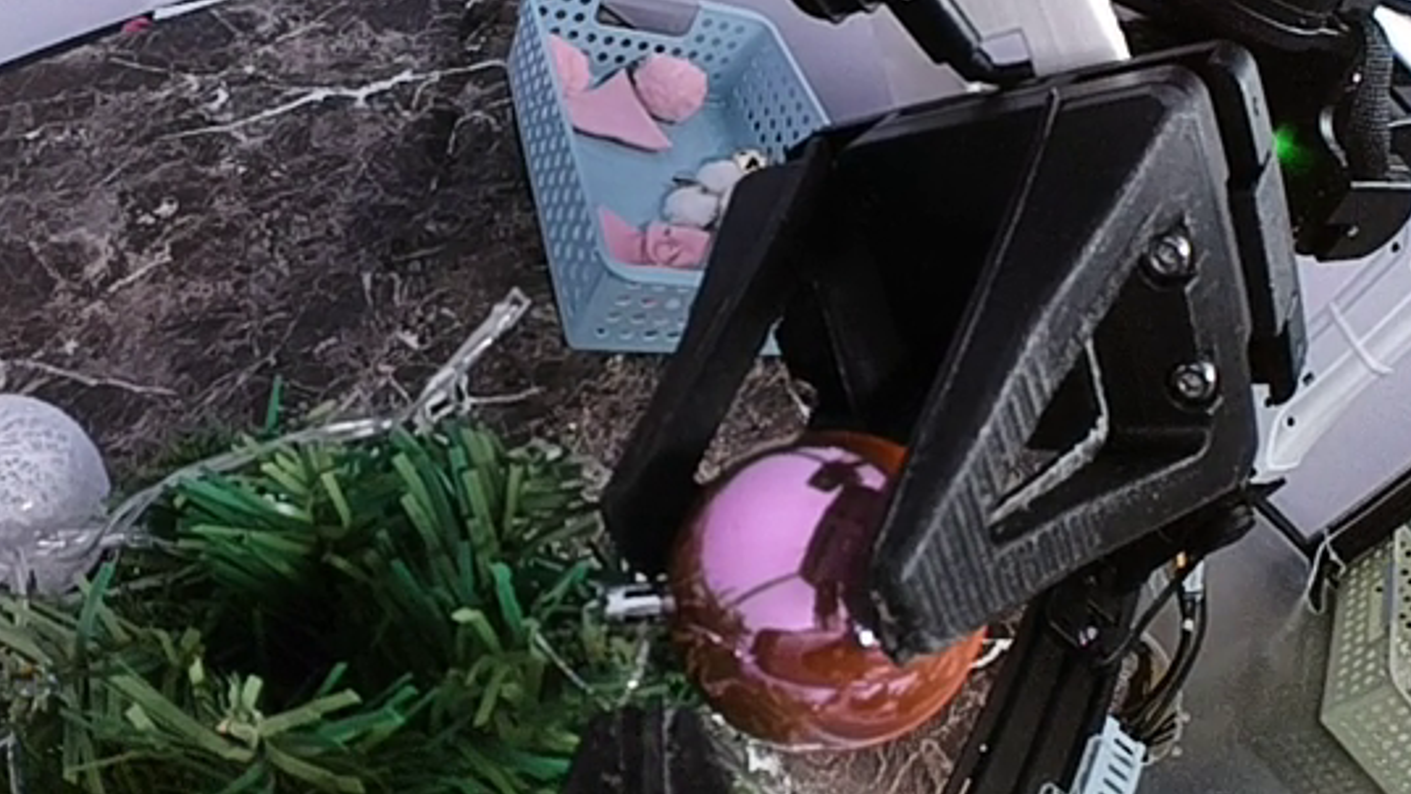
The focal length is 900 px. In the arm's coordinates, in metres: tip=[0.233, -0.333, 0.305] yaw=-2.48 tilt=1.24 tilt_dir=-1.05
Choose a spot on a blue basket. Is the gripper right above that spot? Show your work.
Blue basket: at (613, 303)
Spot straight below the gripper: below the picture
Offset right in the picture ≈ 0.080 m
Offset up in the picture ≈ 0.303 m
Picture right, in the arm's axes = (cos(yaw), sin(yaw)) = (cos(-2.48), sin(-2.48)) = (-0.789, -0.614)
Picture up, in the arm's axes = (-sin(yaw), cos(yaw)) = (0.614, -0.789)
Move = offset right × picture right + offset up × picture up = 0.080 × (-0.789, -0.614) + 0.303 × (0.614, -0.789) = (0.123, -0.288) m
Target = tip + move = (0.233, -0.333) + (0.123, -0.288) = (0.356, -0.621) m
Length of the move = √(0.123² + (-0.288)²) = 0.313 m
Lined up (within 0.02 m)? 0.313 ≥ 0.02, so no
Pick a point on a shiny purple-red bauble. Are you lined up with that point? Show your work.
Shiny purple-red bauble: at (771, 553)
Spot straight below the gripper: below the picture
Offset right in the picture ≈ 0.016 m
Offset up in the picture ≈ 0.026 m
Picture right, in the arm's axes = (cos(yaw), sin(yaw)) = (cos(-2.48), sin(-2.48)) = (-0.789, -0.614)
Picture up, in the arm's axes = (-sin(yaw), cos(yaw)) = (0.614, -0.789)
Move = offset right × picture right + offset up × picture up = 0.016 × (-0.789, -0.614) + 0.026 × (0.614, -0.789) = (0.003, -0.030) m
Target = tip + move = (0.233, -0.333) + (0.003, -0.030) = (0.236, -0.363) m
Length of the move = √(0.003² + (-0.030)²) = 0.030 m
Lined up (within 0.02 m)? 0.030 ≥ 0.02, so no
